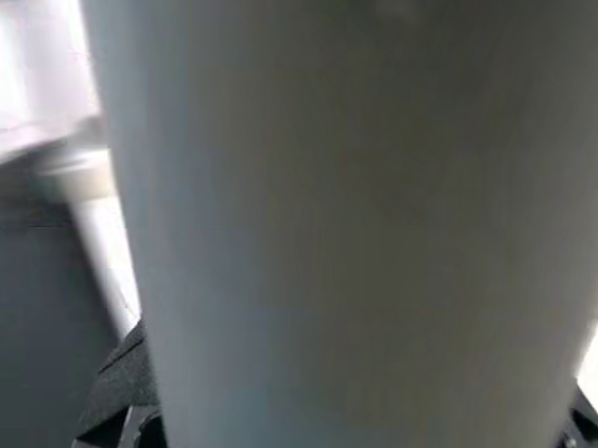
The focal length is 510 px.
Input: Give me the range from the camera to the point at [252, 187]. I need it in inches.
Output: 2.0 in
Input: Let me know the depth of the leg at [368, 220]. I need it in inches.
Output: 2.0 in
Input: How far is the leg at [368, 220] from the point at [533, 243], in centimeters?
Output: 1.7 cm
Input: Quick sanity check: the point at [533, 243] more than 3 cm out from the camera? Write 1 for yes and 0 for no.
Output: 1
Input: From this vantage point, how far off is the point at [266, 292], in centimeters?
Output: 5.5 cm
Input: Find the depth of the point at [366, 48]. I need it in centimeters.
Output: 4.4 cm
